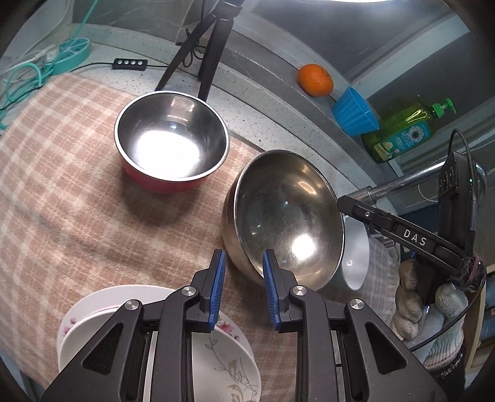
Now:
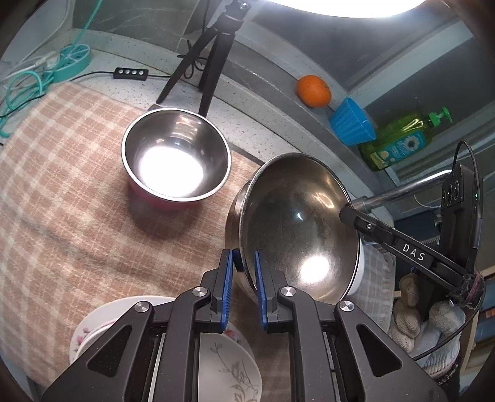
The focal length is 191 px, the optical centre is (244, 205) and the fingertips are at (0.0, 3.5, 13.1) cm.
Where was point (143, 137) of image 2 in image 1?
[138, 121]
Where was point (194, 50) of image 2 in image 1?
[193, 37]
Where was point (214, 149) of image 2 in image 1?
[211, 131]
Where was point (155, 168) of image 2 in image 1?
[150, 151]
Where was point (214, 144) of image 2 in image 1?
[211, 127]
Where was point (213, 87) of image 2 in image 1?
[211, 74]
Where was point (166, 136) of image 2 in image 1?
[161, 119]
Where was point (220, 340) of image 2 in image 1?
[215, 335]
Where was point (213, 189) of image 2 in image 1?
[209, 169]
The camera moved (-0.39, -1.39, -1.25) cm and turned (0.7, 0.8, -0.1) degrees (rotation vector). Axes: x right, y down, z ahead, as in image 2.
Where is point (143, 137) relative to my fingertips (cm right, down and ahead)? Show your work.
In image 1: (138, 121)
Lens distortion: too large to triangulate
Estimated depth ≈ 16.9 cm
Right of the camera ≈ -10.5 cm
Down from the camera ≈ -7.0 cm
From the fingertips = (right, down, depth) − fingertips = (-10.5, -7.0, 16.9) − (0.0, 3.5, 13.1) = (-10.5, -10.5, 3.8) cm
Between the fingers? no
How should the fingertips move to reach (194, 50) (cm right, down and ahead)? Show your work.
In image 1: (193, 37)
Lens distortion: too large to triangulate
Estimated depth ≈ 18.8 cm
Right of the camera ≈ -6.7 cm
Down from the camera ≈ -20.9 cm
From the fingertips = (right, down, depth) − fingertips = (-6.7, -20.9, 18.8) − (0.0, 3.5, 13.1) = (-6.7, -24.4, 5.7) cm
Between the fingers? no
